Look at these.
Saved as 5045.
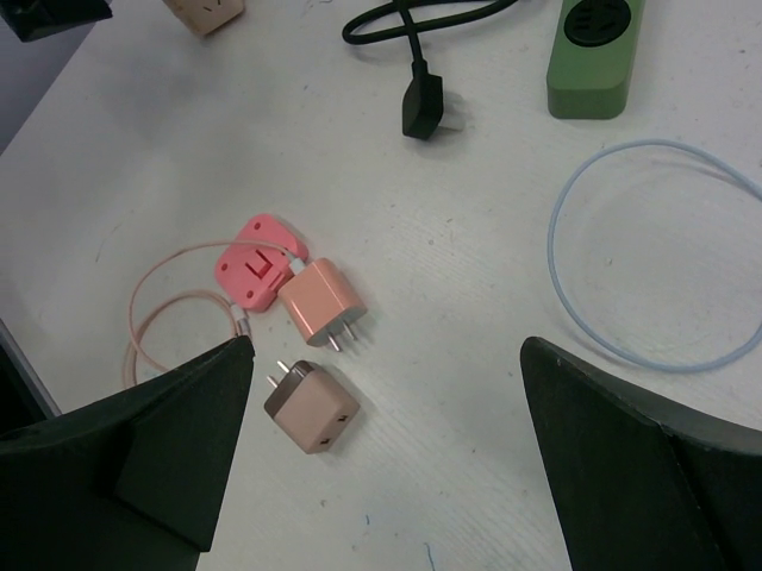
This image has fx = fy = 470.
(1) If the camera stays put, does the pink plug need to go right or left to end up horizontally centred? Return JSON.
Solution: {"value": "right"}
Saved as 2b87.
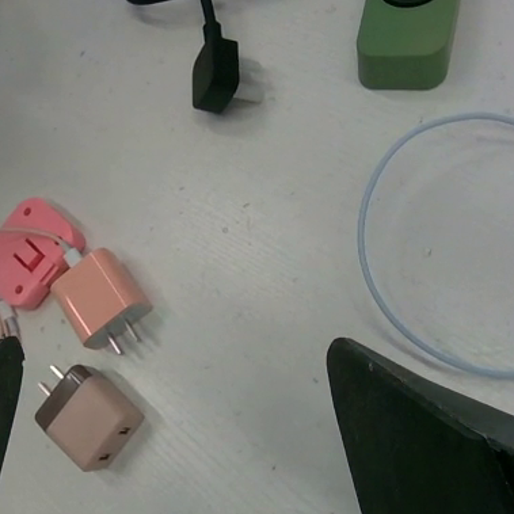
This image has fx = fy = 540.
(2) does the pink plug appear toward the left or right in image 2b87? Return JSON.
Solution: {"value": "left"}
